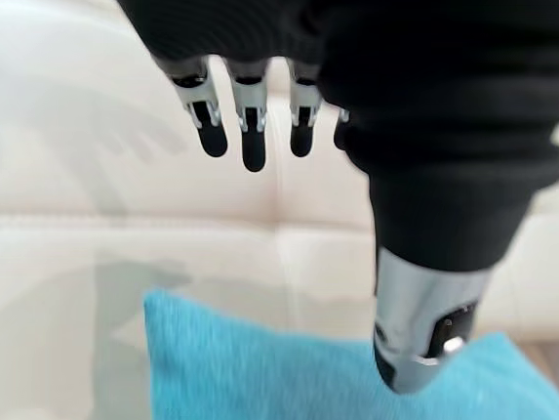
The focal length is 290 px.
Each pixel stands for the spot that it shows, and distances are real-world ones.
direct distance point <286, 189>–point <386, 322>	26.8 centimeters
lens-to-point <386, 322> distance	8.1 centimeters
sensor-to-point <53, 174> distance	20.2 centimeters
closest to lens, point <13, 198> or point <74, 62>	Point <13, 198>
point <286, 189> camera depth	34.2 centimeters
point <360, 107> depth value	6.2 centimeters
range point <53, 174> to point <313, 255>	25.5 centimeters
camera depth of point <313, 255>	34.8 centimeters
